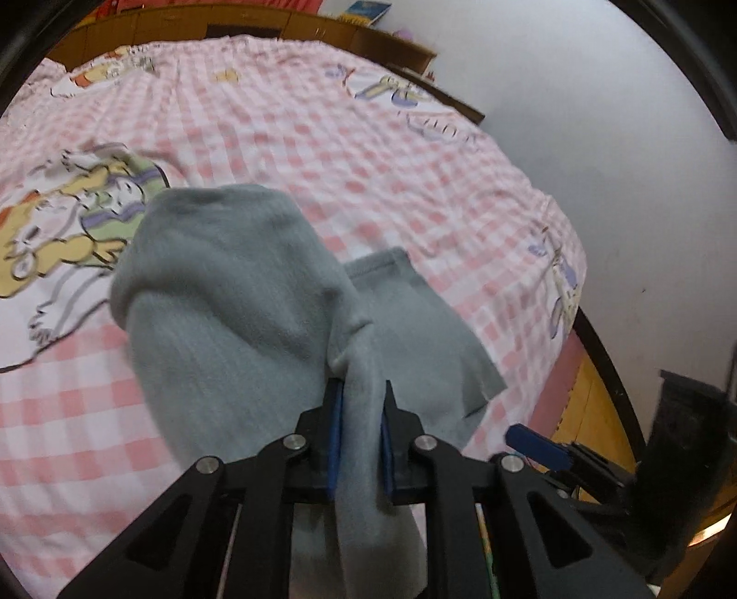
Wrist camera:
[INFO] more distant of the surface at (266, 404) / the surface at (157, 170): The surface at (157, 170).
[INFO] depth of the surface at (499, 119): 1259 millimetres.
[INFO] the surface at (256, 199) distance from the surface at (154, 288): 73 millimetres.
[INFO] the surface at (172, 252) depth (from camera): 115 millimetres.
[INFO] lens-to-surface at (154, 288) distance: 117 millimetres.
